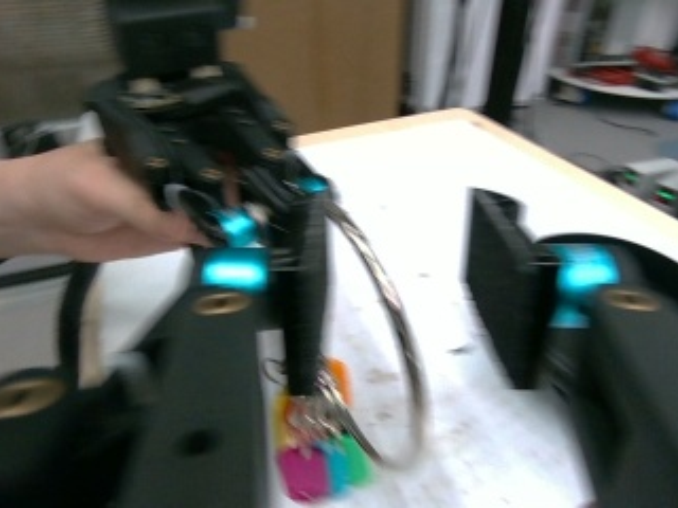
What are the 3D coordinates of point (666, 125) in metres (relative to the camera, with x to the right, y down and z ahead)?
(1.726, -0.677, 2.327)

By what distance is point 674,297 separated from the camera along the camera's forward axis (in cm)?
35.6

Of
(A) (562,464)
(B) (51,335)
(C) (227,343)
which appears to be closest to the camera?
(C) (227,343)

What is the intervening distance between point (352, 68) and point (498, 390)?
1.82 metres

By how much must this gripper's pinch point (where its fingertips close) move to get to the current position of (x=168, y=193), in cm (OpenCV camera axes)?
(-8.0, -3.0, 6.8)

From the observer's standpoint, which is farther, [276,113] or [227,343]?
[276,113]

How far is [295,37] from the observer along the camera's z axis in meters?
1.75

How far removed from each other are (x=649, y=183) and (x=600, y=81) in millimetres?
1252

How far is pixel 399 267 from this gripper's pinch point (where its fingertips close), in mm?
301

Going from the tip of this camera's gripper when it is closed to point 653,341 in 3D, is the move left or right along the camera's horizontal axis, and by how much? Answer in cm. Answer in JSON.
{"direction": "right", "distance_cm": 2.7}

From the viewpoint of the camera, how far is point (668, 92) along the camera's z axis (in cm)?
236.9

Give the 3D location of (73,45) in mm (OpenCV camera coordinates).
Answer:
(-1099, -864, 1948)

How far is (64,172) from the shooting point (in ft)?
0.74

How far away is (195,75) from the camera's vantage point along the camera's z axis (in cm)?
20.5

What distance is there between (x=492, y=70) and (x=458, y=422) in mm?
1318

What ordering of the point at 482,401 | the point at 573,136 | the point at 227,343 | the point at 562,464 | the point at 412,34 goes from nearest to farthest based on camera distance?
1. the point at 227,343
2. the point at 562,464
3. the point at 482,401
4. the point at 412,34
5. the point at 573,136

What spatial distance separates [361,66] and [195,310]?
2.00 meters

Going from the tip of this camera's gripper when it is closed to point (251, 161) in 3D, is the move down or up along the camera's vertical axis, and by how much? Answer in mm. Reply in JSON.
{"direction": "up", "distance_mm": 45}

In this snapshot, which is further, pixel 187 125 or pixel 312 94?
pixel 312 94

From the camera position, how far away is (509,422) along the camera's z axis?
281 mm

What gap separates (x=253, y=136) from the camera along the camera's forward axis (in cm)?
19.7

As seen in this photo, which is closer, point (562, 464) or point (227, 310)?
point (227, 310)

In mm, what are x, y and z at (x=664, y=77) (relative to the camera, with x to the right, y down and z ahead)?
(1787, -973, 2424)

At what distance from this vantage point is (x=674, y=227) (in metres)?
0.47

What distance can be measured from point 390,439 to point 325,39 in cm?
178.9

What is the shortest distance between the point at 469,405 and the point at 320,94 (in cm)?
179.6

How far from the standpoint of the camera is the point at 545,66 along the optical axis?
2.22 metres
